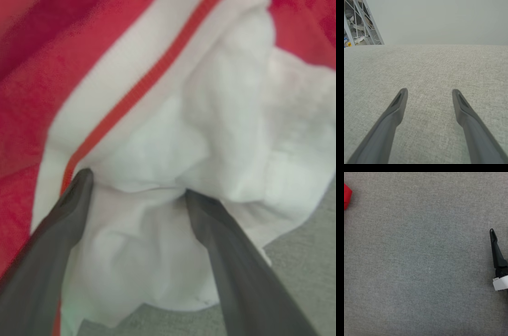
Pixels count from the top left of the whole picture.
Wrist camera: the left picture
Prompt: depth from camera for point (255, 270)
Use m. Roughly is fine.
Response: approx. 0.07 m

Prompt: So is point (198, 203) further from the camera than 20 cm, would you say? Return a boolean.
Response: false

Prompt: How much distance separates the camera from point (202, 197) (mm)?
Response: approx. 93 mm

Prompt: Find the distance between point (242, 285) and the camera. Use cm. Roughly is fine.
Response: approx. 7 cm

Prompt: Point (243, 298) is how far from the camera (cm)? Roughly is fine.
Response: approx. 6 cm

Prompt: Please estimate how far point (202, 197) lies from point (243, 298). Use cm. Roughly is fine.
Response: approx. 4 cm

